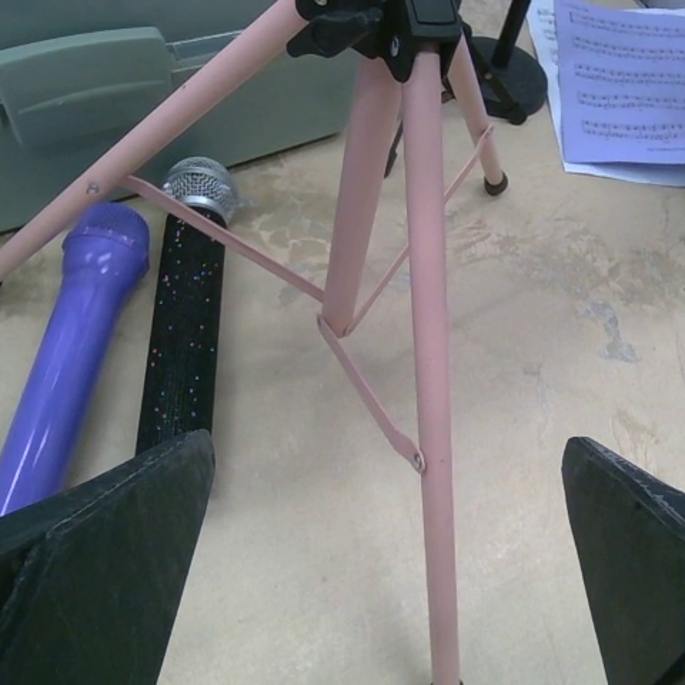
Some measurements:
How far to the side of the end effector does the purple microphone at (104, 264) lie (cm)?
Left by 18 centimeters.
Relative to my gripper, is the black microphone at (184, 334) on the left or the right?
Left.
The pink tripod at (403, 32) within 9.5 centimeters of the fingers' ends? (yes/no)
No.
